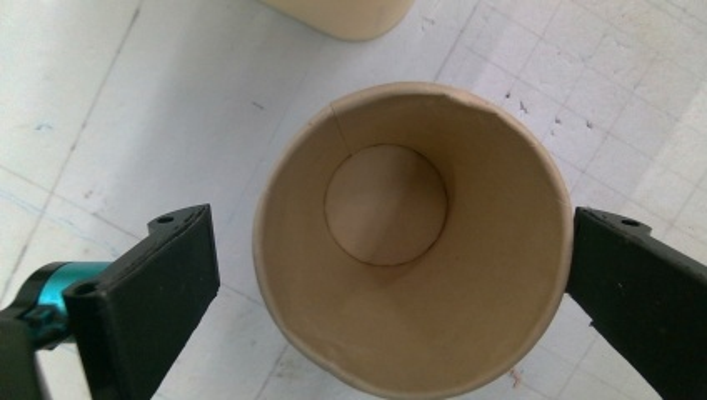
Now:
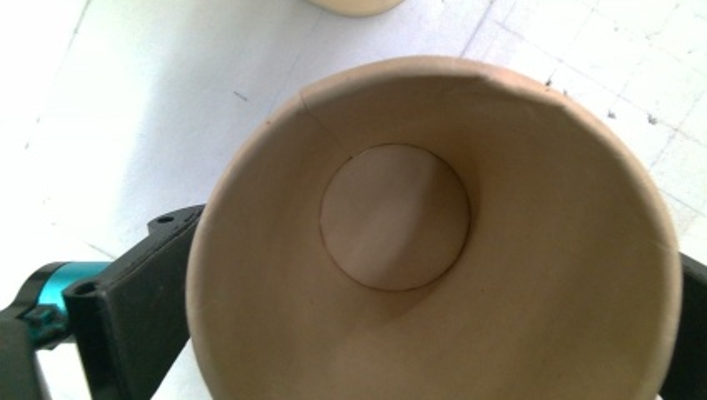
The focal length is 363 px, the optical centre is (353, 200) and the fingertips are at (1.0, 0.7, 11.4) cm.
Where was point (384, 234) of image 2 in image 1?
[377, 218]
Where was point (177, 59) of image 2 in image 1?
[204, 74]
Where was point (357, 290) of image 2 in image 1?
[357, 266]
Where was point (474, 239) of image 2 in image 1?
[450, 221]
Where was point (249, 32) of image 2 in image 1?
[265, 53]
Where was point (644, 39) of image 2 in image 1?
[580, 61]
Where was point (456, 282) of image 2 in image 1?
[436, 255]
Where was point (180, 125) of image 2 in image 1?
[206, 130]
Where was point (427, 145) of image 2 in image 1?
[411, 145]
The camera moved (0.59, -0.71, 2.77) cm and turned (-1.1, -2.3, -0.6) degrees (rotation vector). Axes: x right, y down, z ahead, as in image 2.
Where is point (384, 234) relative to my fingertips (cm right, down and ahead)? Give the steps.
Match in image 1: (377, 218)
Lens distortion: small
Corrected for the turn = (377, 218) rotated by (1.1, 2.3, 0.6) degrees = (392, 211)
Shift in y = 211 - 234 = -23 px
Pixels from centre = 211 - 200 = 11 px
Depth = (focal length * move down - pixels from centre * move ahead) / shift = (363 * (-0.71) - 11 * 2.77) / (-23) = (-257.73 - 30.47) / (-23) = -288.2 / (-23) = 12.5 cm
Right of the camera = (x - centre x) * depth / focal length = (384 - 353) * 12.5 / 363 = 1.1 cm
Down from the camera = (y - centre y) * depth / focal length = (234 - 200) * 12.5 / 363 = 1.2 cm
Offset = (right, down, depth) - fingertips = (1.1, 1.2, 12.5) - (1.0, 0.7, 11.4) = (0.1, 0.5, 1.1) cm
Between the fingers? maybe
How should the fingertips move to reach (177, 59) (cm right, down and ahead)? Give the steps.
Match in image 1: (204, 74)
Lens distortion: small
Corrected for the turn = (204, 74) rotated by (1.1, 2.3, 0.6) degrees = (221, 67)
Shift in x = 221 - 177 = 44 px
Pixels from centre = 221 - 353 = -132 px
Depth = (focal length * move right - pixels from centre * move ahead) / shift = (363 * 0.59 - (-132) * 2.77) / 44 = (214.17 - (-365.64)) / 44 = 579.81 / 44 = 13.2 cm
Right of the camera = (x - centre x) * depth / focal length = (177 - 353) * 13.2 / 363 = -6.4 cm
Down from the camera = (y - centre y) * depth / focal length = (59 - 200) * 13.2 / 363 = -5.1 cm
Offset = (right, down, depth) - fingertips = (-6.4, -5.1, 13.2) - (1.0, 0.7, 11.4) = (-7.4, -5.8, 1.8) cm
Between the fingers? no
